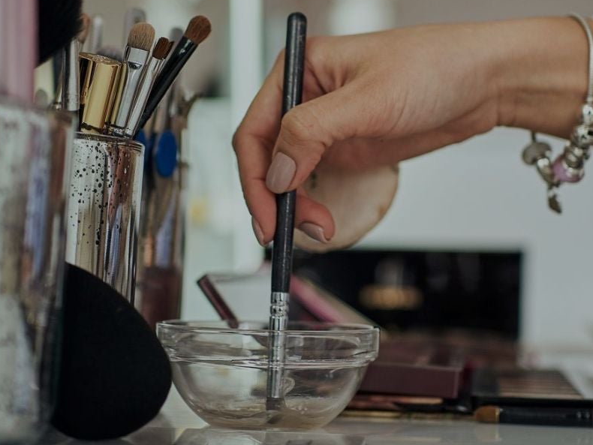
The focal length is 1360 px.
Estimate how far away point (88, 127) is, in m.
0.512
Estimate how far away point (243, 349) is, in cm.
51.3
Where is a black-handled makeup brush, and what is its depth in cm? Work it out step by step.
Position in the image: (285, 222)
Endpoints: (273, 410), (296, 12)
Size in pixels = √((296 - 273)² + (410 - 12)²) = 399 px
True size ≈ 16.2 cm
Depth = focal length × true size / size in pixels = 1360 × 16.2 / 399 = 55.2 cm
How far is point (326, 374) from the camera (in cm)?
51.4
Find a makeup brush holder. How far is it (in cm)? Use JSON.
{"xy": [19, 272], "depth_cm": 42.0}
